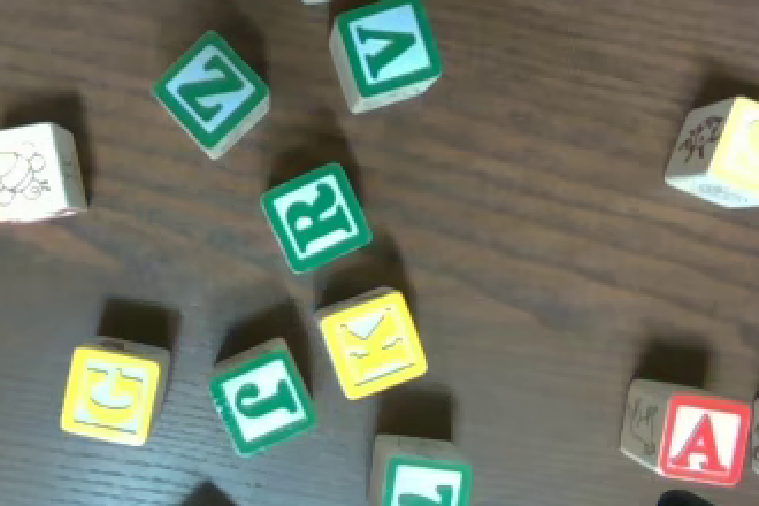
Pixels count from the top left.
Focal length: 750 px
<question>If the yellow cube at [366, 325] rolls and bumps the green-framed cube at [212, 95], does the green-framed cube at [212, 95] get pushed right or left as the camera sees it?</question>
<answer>Left.</answer>
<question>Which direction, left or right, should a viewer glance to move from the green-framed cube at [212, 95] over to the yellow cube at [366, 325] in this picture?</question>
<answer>Right.</answer>
